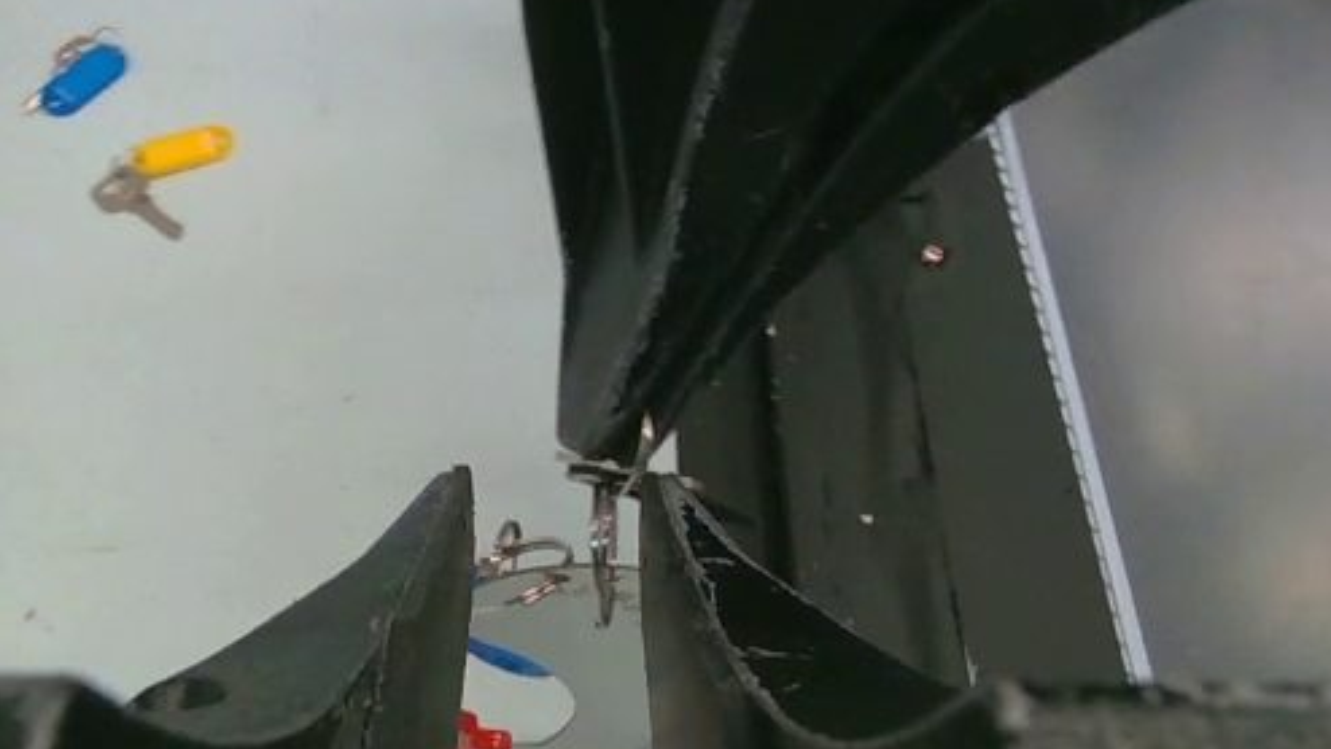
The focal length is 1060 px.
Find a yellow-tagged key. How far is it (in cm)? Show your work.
Pixel: (206, 146)
Opposite edges: (132, 164), (232, 139)
Apparent size = √((232 - 132)² + (164 - 139)²) = 103 px
True size ≈ 4.8 cm
Depth = focal length · true size / apparent size = 1060 · 4.8 / 103 = 49.4 cm
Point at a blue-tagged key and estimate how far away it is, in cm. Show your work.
Pixel: (84, 66)
Opposite edges: (26, 112), (115, 43)
Apparent size = √((115 - 26)² + (112 - 43)²) = 113 px
True size ≈ 5.7 cm
Depth = focal length · true size / apparent size = 1060 · 5.7 / 113 = 53.5 cm
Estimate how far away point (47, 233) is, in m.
0.485
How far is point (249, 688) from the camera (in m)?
0.076
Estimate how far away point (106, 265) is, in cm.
47.6
